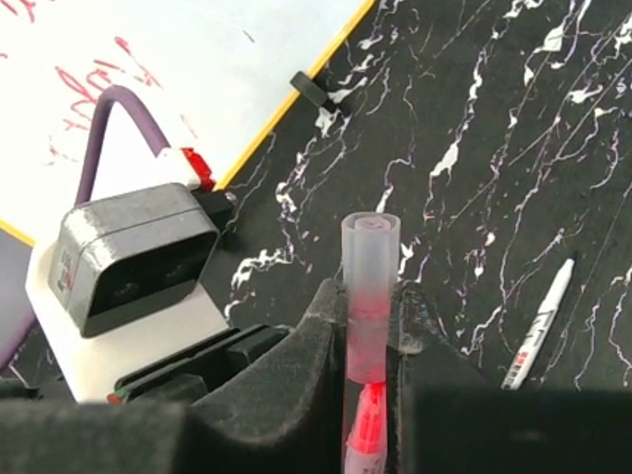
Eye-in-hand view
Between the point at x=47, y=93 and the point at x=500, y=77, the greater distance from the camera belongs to the point at x=47, y=93.
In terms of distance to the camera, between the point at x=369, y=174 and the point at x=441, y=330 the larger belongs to the point at x=369, y=174.
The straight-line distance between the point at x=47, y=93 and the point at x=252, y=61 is 15.5 centimeters.
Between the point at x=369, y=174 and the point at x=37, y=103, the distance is 25.6 centimeters.
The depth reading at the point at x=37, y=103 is 51.2 centimeters.
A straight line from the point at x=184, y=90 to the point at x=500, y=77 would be 24.2 centimeters long.
